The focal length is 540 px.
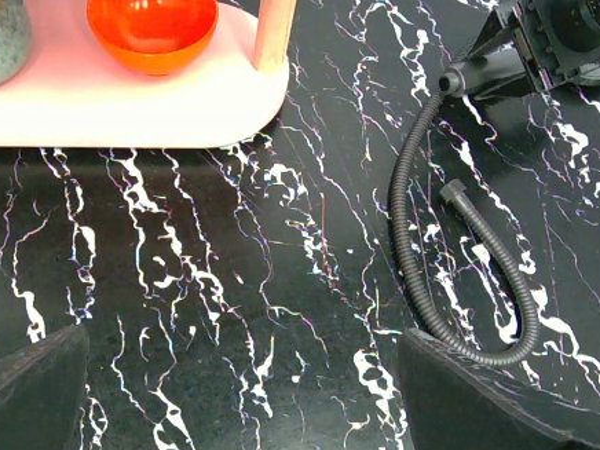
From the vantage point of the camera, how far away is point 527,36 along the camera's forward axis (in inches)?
19.55

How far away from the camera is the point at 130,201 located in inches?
18.43

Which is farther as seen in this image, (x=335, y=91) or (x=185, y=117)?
(x=335, y=91)

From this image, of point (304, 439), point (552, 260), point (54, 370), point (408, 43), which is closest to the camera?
point (54, 370)

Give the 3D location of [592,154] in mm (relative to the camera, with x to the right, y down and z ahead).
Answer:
(297, -70, 583)

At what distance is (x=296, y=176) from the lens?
0.510 meters

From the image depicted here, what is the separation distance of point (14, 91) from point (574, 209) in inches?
21.13

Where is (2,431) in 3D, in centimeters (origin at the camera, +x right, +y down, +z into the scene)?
(-5.4, 3.7, 8.9)

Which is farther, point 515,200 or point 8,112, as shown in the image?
point 515,200

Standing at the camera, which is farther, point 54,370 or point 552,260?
point 552,260

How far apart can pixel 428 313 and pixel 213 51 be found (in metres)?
0.318

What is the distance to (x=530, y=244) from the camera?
0.515 m

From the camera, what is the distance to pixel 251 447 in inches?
15.08

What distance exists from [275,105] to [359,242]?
0.154 meters

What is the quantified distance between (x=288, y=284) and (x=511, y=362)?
19.3cm

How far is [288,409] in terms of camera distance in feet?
1.320

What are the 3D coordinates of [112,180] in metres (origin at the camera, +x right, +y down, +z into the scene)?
(-0.170, -0.040, 0.476)

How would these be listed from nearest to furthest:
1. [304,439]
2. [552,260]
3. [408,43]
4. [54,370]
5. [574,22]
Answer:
[54,370]
[304,439]
[574,22]
[552,260]
[408,43]

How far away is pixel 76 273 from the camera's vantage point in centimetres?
42.7

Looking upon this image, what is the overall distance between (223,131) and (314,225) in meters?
0.119

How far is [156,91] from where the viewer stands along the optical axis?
0.497m

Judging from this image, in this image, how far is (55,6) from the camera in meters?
0.529

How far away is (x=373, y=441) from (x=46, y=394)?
33.7 cm
